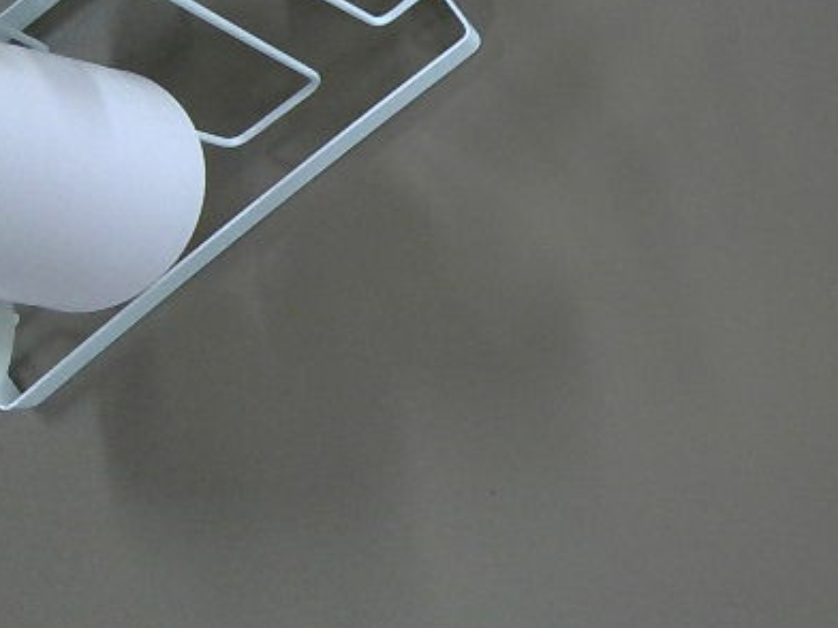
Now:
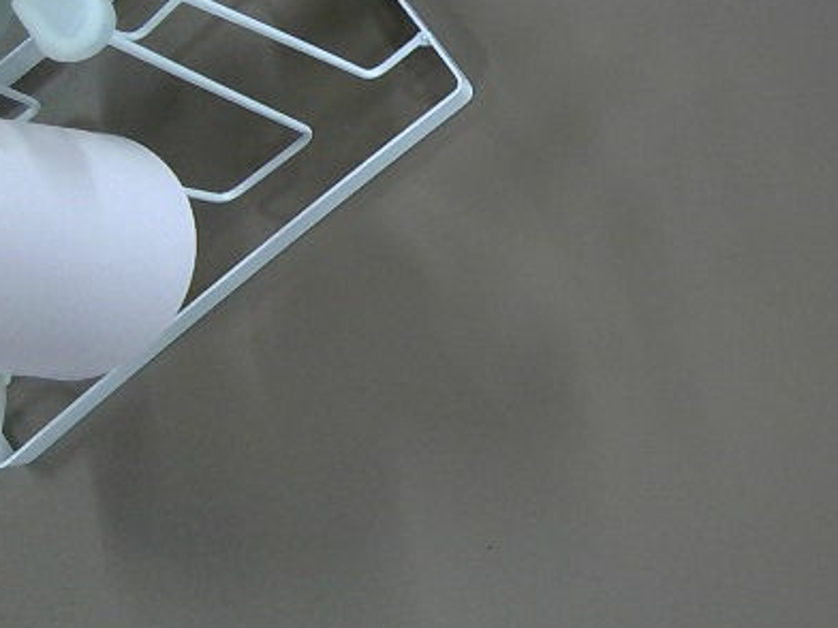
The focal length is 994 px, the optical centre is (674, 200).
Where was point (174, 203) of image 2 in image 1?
[186, 141]
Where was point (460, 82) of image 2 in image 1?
[467, 31]
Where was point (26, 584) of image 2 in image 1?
[32, 526]
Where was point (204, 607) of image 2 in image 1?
[209, 549]
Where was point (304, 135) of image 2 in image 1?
[313, 81]
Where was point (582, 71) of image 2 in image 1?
[590, 21]
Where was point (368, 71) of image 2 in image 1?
[377, 18]
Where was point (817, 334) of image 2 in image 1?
[822, 283]
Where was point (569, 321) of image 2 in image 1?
[575, 269]
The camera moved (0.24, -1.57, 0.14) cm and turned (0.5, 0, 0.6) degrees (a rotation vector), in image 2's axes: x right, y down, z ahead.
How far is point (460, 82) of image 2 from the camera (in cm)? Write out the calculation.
In image 1: (467, 31)
Lens distortion: small
With the camera's turn undone = (467, 31) rotated by (-0.5, 0, -0.6) degrees = (466, 42)
Shift in y = 42 - 82 = -40 px
Pixels from centre = 42 - 200 = -158 px
Depth = (focal length * move down - pixels from centre * move ahead) / shift = (994 * (-1.57) - (-158) * 0.14) / (-40) = (-1560.58 - (-22.12)) / (-40) = -1538.46 / (-40) = 38.5 cm
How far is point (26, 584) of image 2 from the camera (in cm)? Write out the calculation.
In image 1: (32, 526)
Lens distortion: small
With the camera's turn undone = (32, 526) rotated by (-0.5, 0, -0.6) degrees = (34, 542)
Shift in y = 542 - 584 = -42 px
Pixels from centre = 542 - 200 = 342 px
Depth = (focal length * move down - pixels from centre * move ahead) / shift = (994 * (-1.57) - 342 * 0.14) / (-42) = (-1560.58 - 47.88) / (-42) = -1608.46 / (-42) = 38.3 cm
